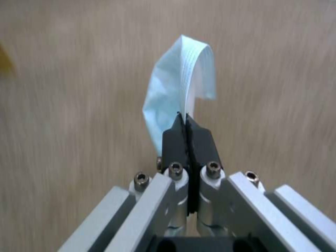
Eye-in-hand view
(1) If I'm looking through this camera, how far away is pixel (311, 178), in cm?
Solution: 19.5 centimetres
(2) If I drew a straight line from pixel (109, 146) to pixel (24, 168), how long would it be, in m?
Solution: 0.116 metres
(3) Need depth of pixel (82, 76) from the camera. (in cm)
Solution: 35.8 centimetres
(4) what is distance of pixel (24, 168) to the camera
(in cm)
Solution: 23.2 centimetres
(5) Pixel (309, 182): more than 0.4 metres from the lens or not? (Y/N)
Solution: N
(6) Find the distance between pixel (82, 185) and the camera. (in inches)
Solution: 8.3 inches
